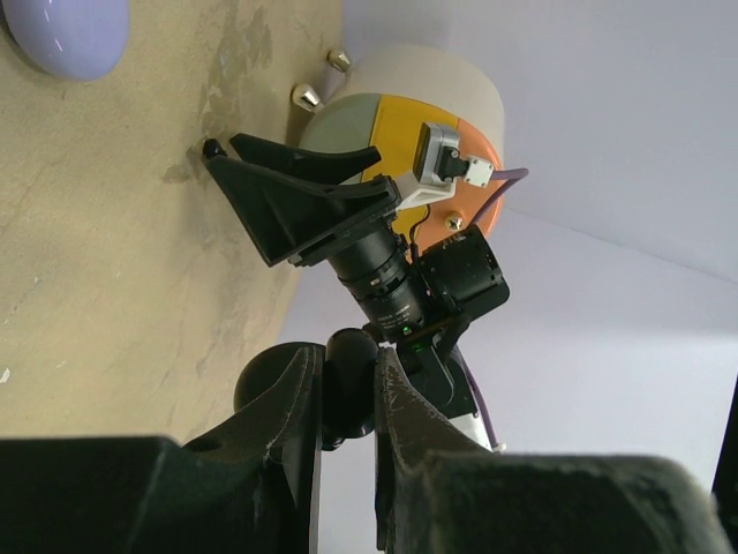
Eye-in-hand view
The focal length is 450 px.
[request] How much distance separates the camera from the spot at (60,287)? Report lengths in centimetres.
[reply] 22.7 centimetres
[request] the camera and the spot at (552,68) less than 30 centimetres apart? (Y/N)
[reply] N
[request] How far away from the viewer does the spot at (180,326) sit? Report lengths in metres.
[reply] 0.390 metres
